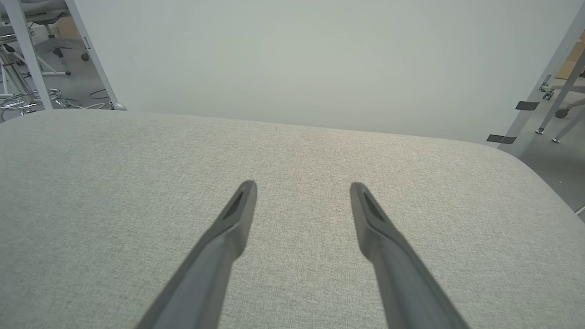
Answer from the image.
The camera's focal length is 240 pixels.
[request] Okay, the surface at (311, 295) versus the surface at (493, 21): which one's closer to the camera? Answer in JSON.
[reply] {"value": "surface at (311, 295)"}
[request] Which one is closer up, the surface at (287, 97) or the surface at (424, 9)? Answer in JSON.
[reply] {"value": "surface at (424, 9)"}
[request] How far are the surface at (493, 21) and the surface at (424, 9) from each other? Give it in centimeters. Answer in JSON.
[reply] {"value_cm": 13.6}
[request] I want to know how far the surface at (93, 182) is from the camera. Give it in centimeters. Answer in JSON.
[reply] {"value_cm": 30.3}
